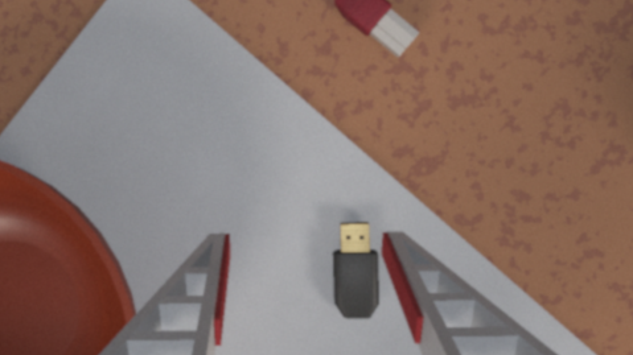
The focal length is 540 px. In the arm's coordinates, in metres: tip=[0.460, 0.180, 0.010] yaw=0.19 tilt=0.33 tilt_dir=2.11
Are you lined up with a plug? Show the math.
Plug: pixel (356, 272)
Spot straight below the gripper: (315, 194)
Offset right in the image ≈ 0.017 m
Offset up in the image ≈ -0.032 m
Image right, in the arm's axes = (cos(yaw), sin(yaw)) = (cos(0.19), sin(0.19)) = (0.982, 0.189)
Image up, in the arm's axes = (-sin(yaw), cos(yaw)) = (-0.189, 0.982)
Move = offset right · image right + offset up · image up = 0.017 · (0.982, 0.189) + (-0.032) · (-0.189, 0.982) = (0.023, -0.028) m
Goal = tip + move = (0.460, 0.180) + (0.023, -0.028) = (0.483, 0.152) m
Length of the move = √(0.023² + (-0.028)²) = 0.036 m
Lined up (within 0.02 m)? 0.036 ≥ 0.02, so no
